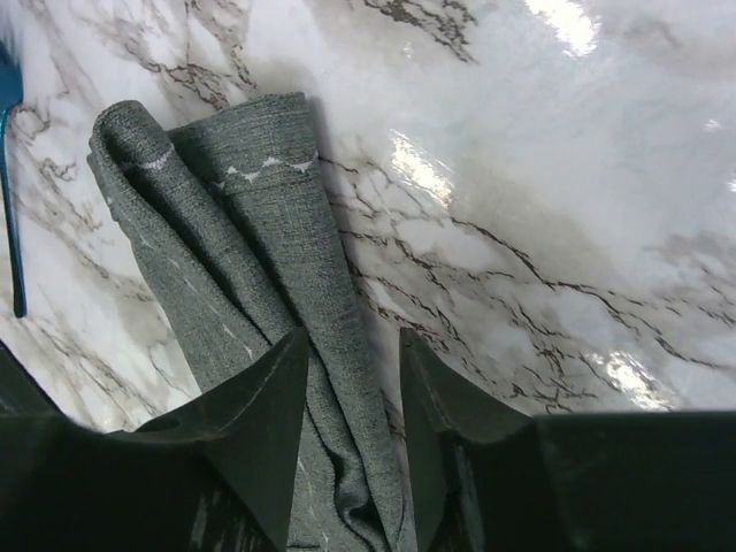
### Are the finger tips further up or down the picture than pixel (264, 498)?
Up.

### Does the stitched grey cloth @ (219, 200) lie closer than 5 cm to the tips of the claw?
No.

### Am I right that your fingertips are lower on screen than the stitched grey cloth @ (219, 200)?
Yes.

